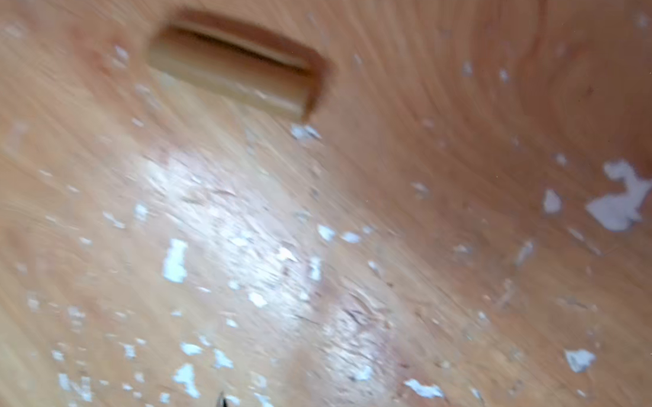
farther target (the surface at (x=502, y=158), the surface at (x=148, y=330))	The surface at (x=148, y=330).
depth of the olive-tan pen cap at pixel (x=239, y=65)	122 mm.
depth order the surface at (x=635, y=151) vs the surface at (x=134, y=174) - farther	The surface at (x=134, y=174).
lens-to-surface at (x=243, y=105) distance	132 mm.
